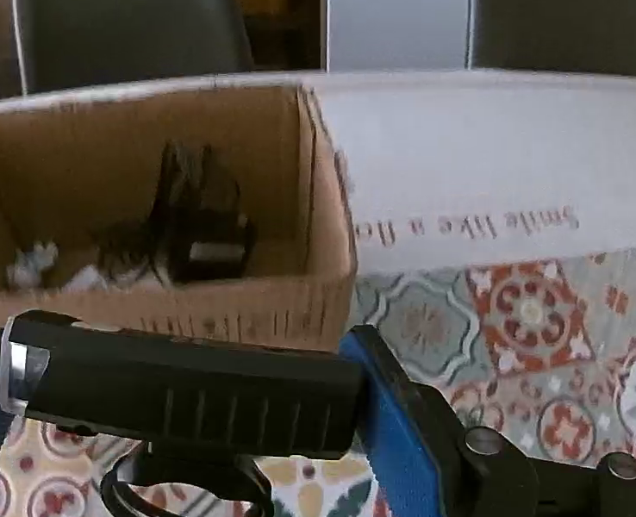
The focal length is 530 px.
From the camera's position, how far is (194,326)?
0.763 feet

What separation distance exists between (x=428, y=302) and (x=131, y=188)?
0.776 feet

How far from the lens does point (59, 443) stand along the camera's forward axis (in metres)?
0.308

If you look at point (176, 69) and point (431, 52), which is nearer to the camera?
point (176, 69)

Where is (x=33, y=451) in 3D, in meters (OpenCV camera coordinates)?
(-0.180, 0.135, 0.301)

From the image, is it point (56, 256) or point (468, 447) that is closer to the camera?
point (468, 447)

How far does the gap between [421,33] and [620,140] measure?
606 mm

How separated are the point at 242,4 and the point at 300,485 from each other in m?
1.100

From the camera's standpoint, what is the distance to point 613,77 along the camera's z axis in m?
0.653

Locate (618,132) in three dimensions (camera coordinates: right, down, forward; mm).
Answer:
(379, -136, 567)

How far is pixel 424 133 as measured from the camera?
21.25 inches

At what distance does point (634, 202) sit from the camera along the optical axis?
48.9 centimetres

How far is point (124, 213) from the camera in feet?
1.207

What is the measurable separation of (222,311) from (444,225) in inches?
10.99

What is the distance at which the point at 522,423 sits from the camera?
340 millimetres

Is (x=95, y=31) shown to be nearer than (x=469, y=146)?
No

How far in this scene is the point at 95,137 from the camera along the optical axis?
0.311 m

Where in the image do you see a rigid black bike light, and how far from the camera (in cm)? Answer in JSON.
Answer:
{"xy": [187, 394], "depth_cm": 9.2}
